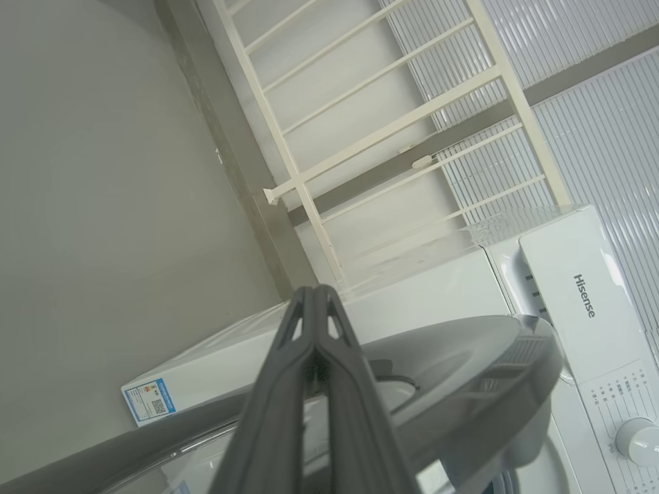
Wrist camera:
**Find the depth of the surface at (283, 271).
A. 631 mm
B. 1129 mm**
B.

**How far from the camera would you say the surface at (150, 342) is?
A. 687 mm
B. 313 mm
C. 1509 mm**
A.

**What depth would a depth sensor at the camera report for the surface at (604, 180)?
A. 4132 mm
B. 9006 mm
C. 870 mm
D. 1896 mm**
C.

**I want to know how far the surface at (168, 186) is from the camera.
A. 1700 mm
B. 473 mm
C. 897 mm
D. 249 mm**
C.

